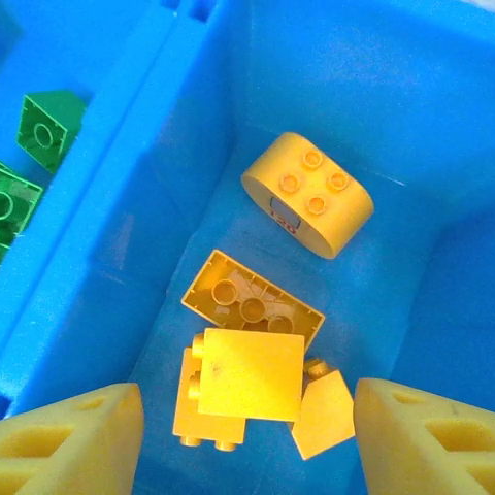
Suppose the bright blue three-compartment plastic bin at <439, 100> and a cup placed at the exact middle of the image trade positions. Which way does the cup travel, left or right?
Right.
In a photo editor, should I drag the green cube at <52, 113> right or left to bring it horizontally closer to the yellow brick at <251, 375>?
Right.
